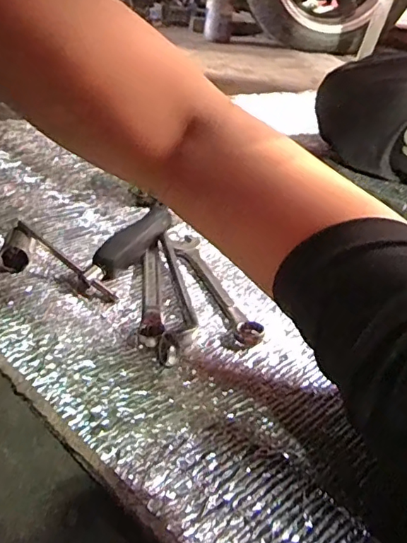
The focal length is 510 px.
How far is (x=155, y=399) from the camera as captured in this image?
0.296 metres

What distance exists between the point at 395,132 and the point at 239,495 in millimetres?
526

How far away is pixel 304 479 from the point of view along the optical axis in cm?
25.9

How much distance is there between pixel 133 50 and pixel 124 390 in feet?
0.625

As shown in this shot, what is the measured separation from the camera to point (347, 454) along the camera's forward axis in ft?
0.910

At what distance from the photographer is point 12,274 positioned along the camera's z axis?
39.8 cm

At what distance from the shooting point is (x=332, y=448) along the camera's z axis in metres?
0.280

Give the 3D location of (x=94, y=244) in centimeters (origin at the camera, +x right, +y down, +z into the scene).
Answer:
(-9.6, -2.4, 44.9)

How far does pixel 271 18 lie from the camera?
168.4 centimetres

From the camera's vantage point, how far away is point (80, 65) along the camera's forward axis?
261 millimetres

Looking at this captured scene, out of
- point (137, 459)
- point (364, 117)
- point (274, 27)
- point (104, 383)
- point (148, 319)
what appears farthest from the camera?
point (274, 27)

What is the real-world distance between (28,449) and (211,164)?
185 millimetres

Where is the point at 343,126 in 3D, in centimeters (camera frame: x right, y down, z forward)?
(19.0, -19.8, 69.5)

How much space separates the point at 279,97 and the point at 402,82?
0.464m

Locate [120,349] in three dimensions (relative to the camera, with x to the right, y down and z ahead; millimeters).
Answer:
(-55, 51, 334)

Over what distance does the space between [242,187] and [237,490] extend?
0.153m

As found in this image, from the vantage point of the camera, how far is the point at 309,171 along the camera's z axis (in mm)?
270

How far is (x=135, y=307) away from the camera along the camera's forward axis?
1.237 feet

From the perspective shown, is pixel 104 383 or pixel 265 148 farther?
pixel 104 383

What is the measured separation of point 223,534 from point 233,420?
72 mm

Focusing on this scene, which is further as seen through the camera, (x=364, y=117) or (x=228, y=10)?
(x=228, y=10)

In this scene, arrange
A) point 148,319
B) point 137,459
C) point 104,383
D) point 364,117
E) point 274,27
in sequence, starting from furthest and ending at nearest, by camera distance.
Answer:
point 274,27
point 364,117
point 148,319
point 104,383
point 137,459

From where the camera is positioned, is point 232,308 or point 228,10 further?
point 228,10
